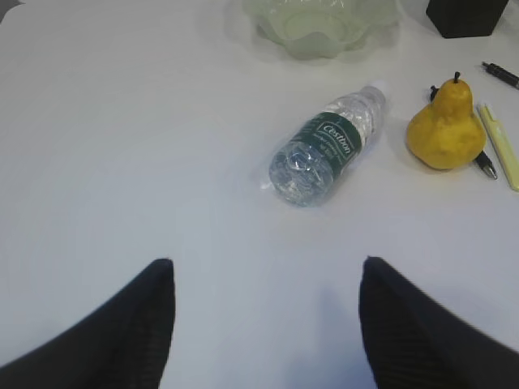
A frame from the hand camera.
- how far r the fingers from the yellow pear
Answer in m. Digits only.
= 0.331
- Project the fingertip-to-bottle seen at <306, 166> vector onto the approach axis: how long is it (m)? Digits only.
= 0.243
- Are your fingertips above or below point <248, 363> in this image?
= above
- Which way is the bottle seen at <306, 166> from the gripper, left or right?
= right
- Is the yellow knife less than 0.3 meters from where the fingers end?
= no
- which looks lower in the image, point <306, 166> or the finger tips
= the finger tips
